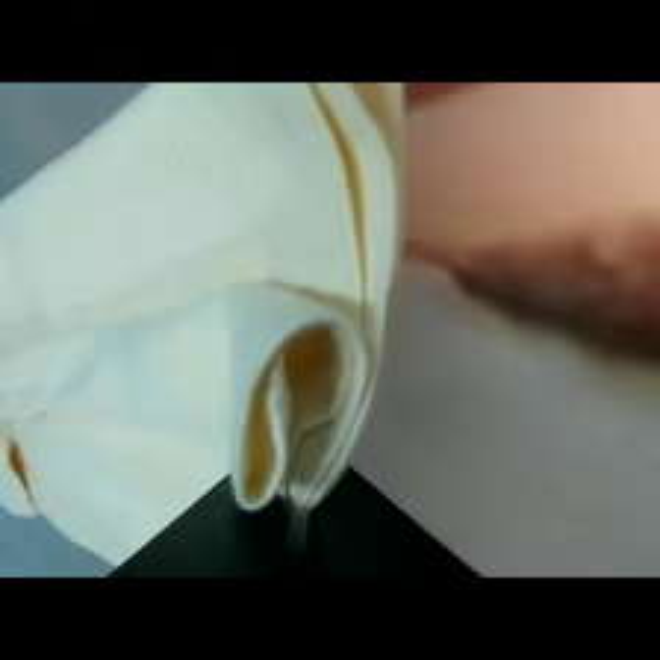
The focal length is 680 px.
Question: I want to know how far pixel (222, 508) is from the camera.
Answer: 14.6 centimetres.

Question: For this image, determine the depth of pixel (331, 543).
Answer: 14.3 centimetres.

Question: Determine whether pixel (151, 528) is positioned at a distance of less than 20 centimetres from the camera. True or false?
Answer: False.

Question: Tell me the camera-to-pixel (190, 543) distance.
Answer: 13.0 centimetres.

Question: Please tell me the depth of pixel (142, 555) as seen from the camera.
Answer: 12.8 centimetres.

